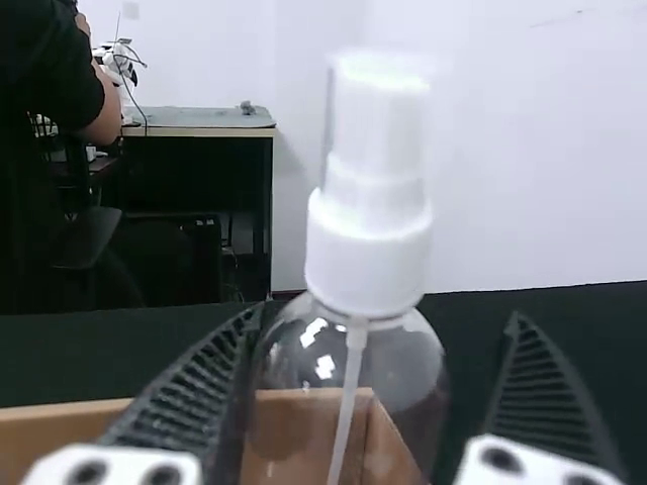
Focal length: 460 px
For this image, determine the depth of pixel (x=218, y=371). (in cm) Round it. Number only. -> 10
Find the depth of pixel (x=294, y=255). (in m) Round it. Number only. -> 1.77
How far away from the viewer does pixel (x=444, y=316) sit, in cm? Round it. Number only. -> 29
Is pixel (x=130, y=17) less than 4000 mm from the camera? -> Yes.
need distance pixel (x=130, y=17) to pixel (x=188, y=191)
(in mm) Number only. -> 704
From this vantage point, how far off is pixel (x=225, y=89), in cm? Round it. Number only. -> 173
